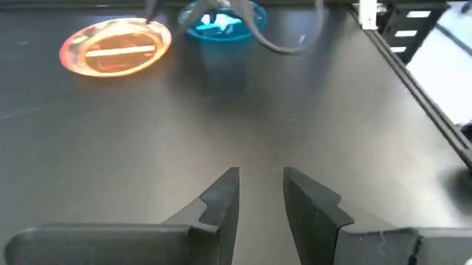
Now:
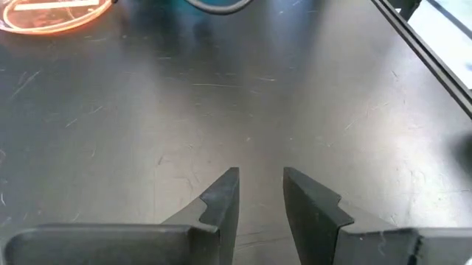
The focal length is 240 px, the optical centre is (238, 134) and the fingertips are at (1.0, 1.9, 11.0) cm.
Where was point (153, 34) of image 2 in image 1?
[197, 78]
